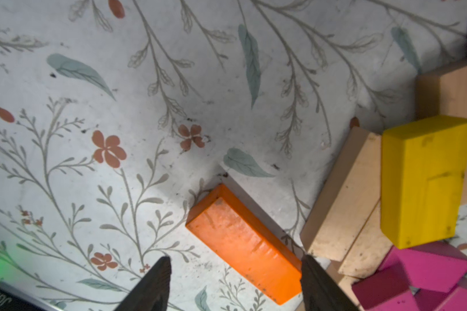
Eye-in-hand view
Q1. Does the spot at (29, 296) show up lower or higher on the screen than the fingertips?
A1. lower

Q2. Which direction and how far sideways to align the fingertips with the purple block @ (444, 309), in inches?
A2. right 6 in

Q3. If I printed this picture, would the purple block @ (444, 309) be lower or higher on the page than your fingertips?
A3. lower

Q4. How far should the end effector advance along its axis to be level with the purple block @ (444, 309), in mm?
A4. 16 mm

